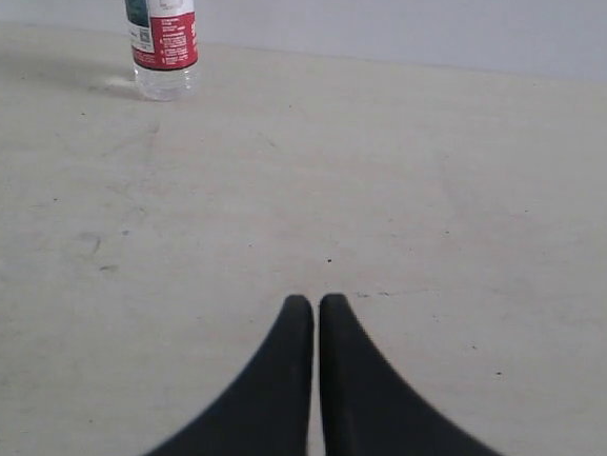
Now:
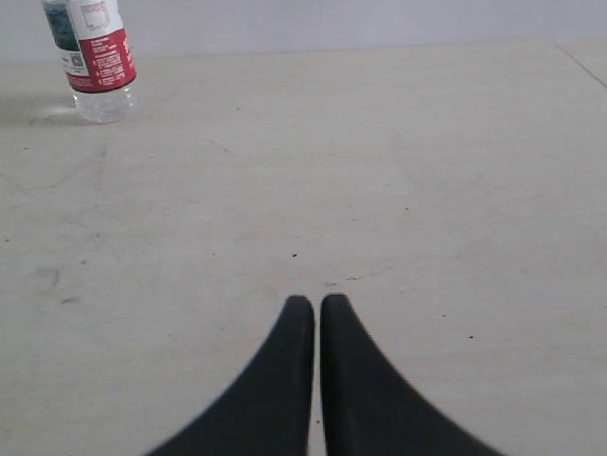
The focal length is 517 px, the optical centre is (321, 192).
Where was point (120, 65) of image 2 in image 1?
[185, 47]
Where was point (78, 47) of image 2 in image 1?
[148, 24]
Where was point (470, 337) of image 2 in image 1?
[498, 373]
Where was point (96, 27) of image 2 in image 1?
[168, 7]
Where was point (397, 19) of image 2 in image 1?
[460, 41]
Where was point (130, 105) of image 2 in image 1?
[188, 87]
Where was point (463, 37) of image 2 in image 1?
[524, 68]
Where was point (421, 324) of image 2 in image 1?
[449, 352]
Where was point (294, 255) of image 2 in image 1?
[329, 260]
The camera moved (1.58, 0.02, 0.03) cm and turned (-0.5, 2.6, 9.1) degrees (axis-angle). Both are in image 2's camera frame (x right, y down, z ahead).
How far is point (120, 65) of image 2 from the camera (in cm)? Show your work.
Match in image 1: (185, 47)
Lens distortion: small
Corrected for the turn = (185, 47) rotated by (0.5, -2.6, -9.1) degrees = (137, 66)
Parallax in x = 137 - 120 = 17 px
Pixels from centre = 137 - 321 = -184 px
Depth = (focal length * move right - pixels from centre * move ahead) / parallax = (517 * 1.58 - (-184) * 0.03) / 17 = (816.86 - (-5.52)) / 17 = 822.38 / 17 = 48.4 cm
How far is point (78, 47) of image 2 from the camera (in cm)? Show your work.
Match in image 1: (148, 24)
Lens distortion: small
Corrected for the turn = (148, 24) rotated by (0.5, -2.6, -9.1) degrees = (96, 48)
Parallax in x = 96 - 78 = 18 px
Pixels from centre = 96 - 321 = -225 px
Depth = (focal length * move right - pixels from centre * move ahead) / parallax = (517 * 1.58 - (-225) * 0.03) / 18 = (816.86 - (-6.75)) / 18 = 823.61 / 18 = 45.8 cm
